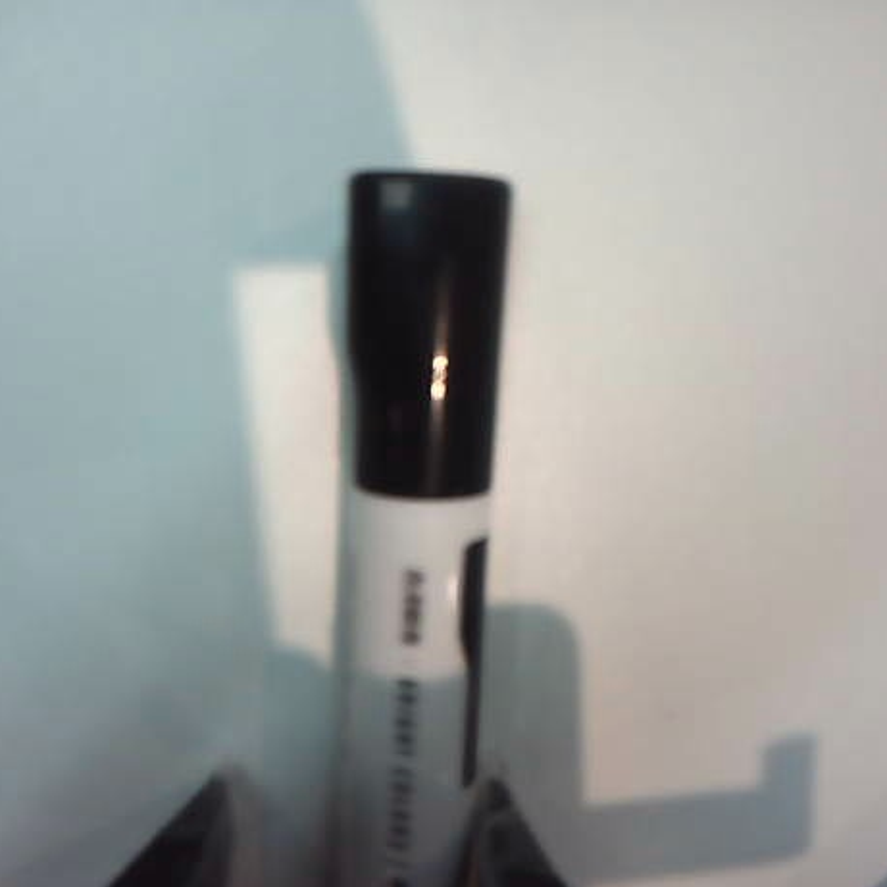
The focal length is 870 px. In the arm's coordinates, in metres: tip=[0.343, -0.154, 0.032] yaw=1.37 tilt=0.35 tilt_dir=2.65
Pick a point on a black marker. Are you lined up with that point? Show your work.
Black marker: pixel (420, 522)
Where the gripper would land: (348, 813)
Offset right in the picture ~ 0.006 m
Offset up in the picture ~ 0.036 m
Picture right, in the arm's axes = (cos(yaw), sin(yaw)) = (cos(1.37), sin(1.37)) = (0.199, 0.980)
Picture up, in the arm's axes = (-sin(yaw), cos(yaw)) = (-0.980, 0.199)
Move = offset right * picture right + offset up * picture up = 0.006 * (0.199, 0.980) + 0.036 * (-0.980, 0.199) = (-0.034, 0.013) m
New position = tip + move = (0.343, -0.154) + (-0.034, 0.013) = (0.309, -0.141) m
Distance to move = sqrt((-0.034)**2 + 0.013**2) = 0.036 m
Lined up (within 0.02 m)? 0.036 >= 0.02, so no
